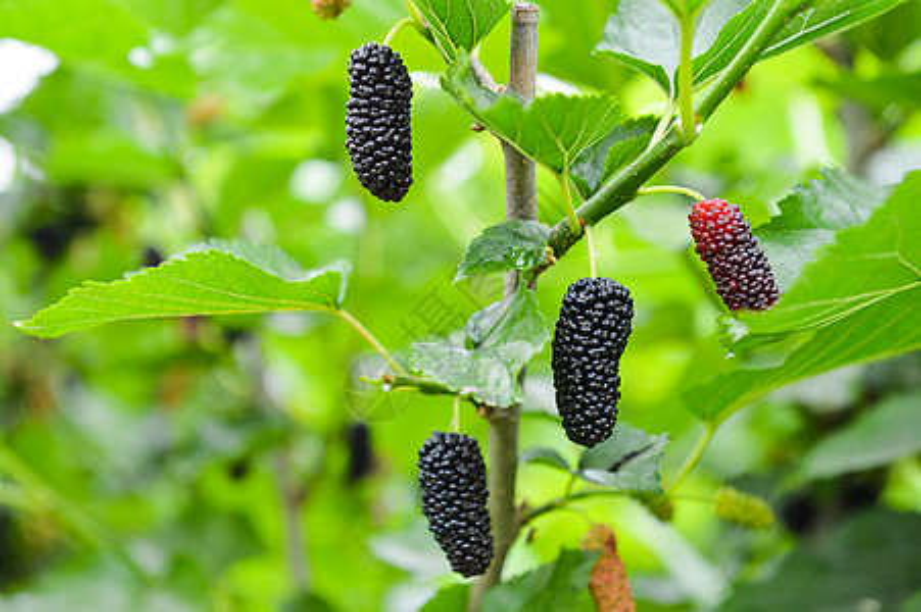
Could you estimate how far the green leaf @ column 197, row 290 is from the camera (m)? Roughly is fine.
That's 0.27 metres.
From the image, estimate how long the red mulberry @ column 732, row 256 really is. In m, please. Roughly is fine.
close to 0.02 metres
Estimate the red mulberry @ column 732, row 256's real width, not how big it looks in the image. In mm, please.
Best guess: 10 millimetres.
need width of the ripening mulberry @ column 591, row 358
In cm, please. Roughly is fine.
That'd be about 1 centimetre.
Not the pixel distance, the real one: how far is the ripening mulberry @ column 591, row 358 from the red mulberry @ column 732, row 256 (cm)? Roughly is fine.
Looks like 3 centimetres.
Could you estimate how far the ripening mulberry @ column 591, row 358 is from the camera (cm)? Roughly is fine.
It's roughly 25 centimetres from the lens.
